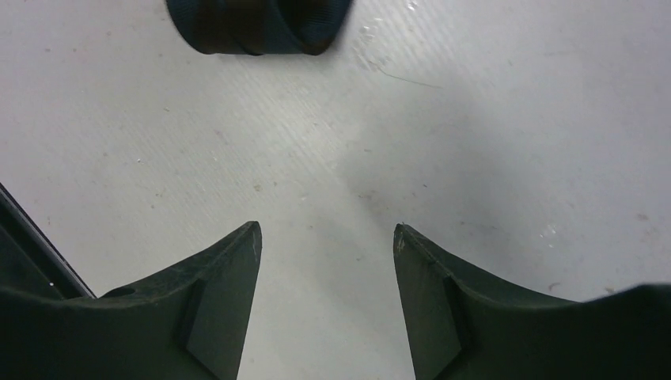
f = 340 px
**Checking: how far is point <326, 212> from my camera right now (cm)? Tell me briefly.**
22 cm.

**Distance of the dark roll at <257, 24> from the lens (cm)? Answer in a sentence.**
It's 16 cm away.

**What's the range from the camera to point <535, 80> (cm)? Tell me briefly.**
Looks like 18 cm.

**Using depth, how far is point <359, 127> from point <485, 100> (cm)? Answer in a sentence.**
It's about 7 cm.

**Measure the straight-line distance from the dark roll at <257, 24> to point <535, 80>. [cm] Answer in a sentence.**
They're about 14 cm apart.

